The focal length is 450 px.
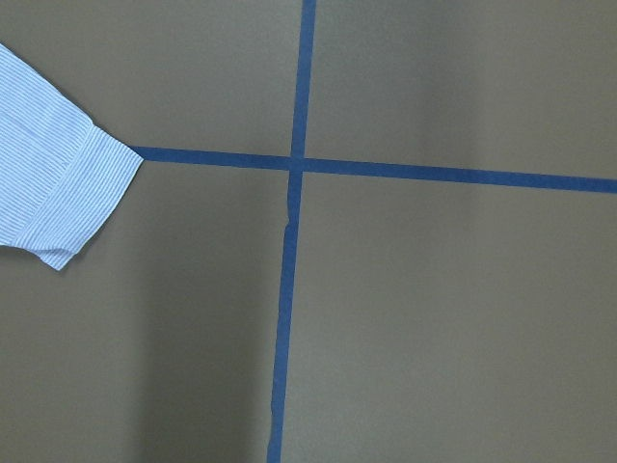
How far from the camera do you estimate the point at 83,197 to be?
0.330 meters

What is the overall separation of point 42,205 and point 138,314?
10.7cm

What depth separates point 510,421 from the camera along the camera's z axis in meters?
0.322

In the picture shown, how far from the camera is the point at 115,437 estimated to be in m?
0.329

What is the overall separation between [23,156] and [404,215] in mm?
286

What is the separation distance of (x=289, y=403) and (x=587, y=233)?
24.8 centimetres

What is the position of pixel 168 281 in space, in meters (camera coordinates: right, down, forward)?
(-0.104, 0.038, 0.329)

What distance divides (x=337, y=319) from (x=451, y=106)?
0.575 ft

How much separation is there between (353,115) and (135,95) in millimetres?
161

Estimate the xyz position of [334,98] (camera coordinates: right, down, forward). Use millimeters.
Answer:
(18, -96, 325)

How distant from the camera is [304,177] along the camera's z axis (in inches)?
12.83

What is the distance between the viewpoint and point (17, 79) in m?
0.331

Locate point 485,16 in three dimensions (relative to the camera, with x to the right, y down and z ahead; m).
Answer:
(0.127, -0.154, 0.322)

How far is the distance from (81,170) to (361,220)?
209 mm

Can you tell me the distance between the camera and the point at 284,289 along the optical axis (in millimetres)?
326

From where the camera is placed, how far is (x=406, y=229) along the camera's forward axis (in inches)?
12.76

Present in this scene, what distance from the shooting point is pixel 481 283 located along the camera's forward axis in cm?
32.3

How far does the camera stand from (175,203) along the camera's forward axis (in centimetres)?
32.9
